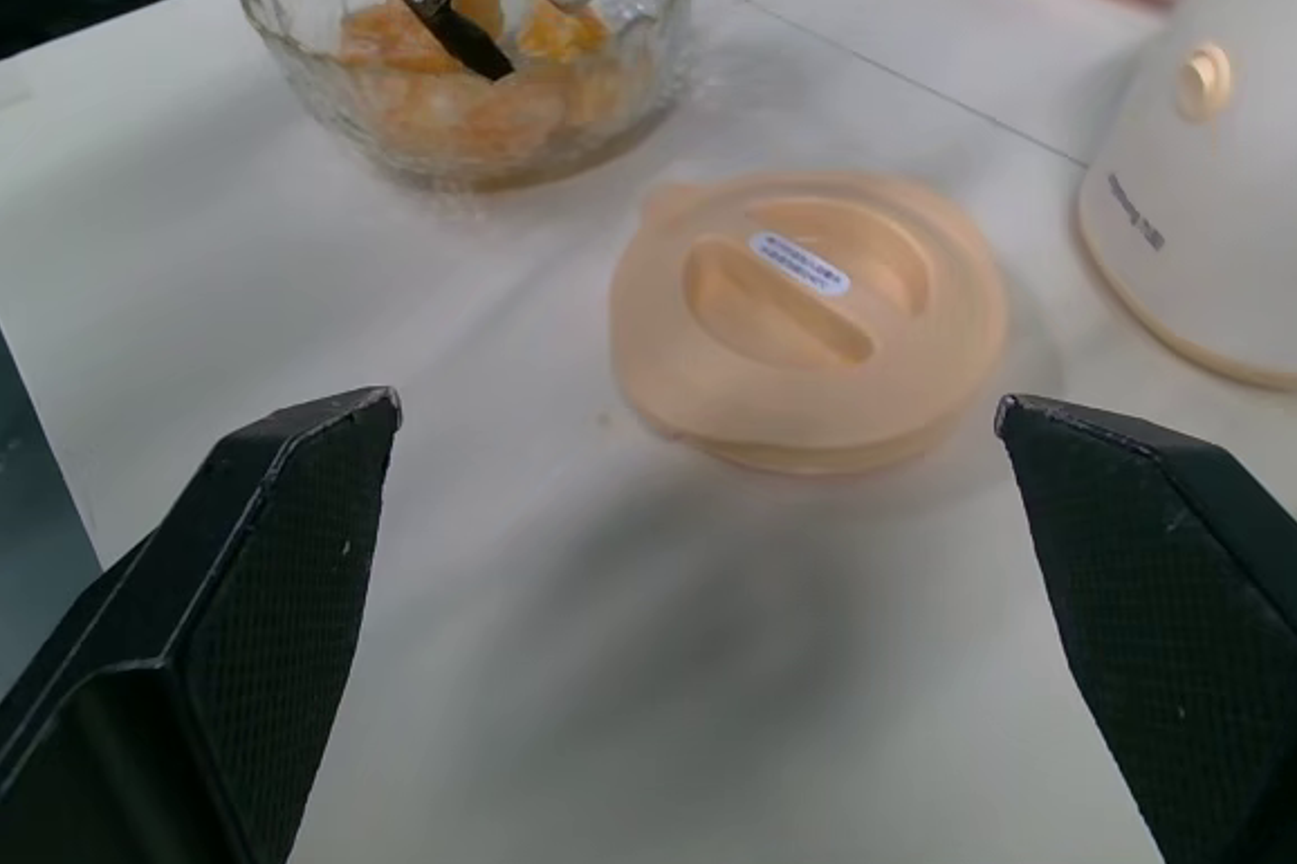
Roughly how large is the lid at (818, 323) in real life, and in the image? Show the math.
Real span ≈ 12.8 cm
Endpoints: (611, 323), (1006, 323)
Span in the image = 1006 - 611 = 395 px
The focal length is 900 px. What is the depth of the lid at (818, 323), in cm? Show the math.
Distance = focal length * real span / span in the image = 900 * 12.8 / 395 = 29.2 cm
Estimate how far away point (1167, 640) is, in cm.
7.1
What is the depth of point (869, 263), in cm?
31.1
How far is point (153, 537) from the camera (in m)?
0.07
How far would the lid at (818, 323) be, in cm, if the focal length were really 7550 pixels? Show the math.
Distance = focal length * real span / span in the image = 7550 * 12.8 / 395 = 244.7 cm
